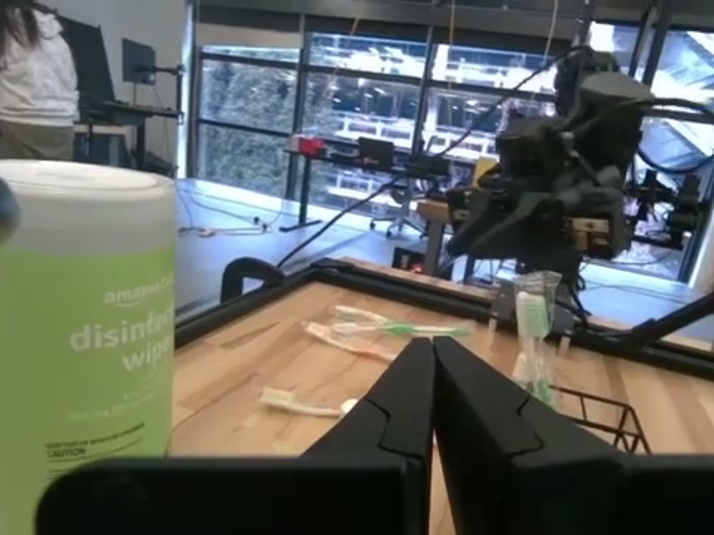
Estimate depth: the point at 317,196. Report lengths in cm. approximately 490.8 cm
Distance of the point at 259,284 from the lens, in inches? approximately 29.6 in
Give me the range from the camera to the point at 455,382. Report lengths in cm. approximately 8.0 cm
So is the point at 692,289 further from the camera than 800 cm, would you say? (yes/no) no
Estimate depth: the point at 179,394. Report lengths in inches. approximately 18.0 in
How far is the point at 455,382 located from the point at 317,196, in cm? approximately 490.0 cm
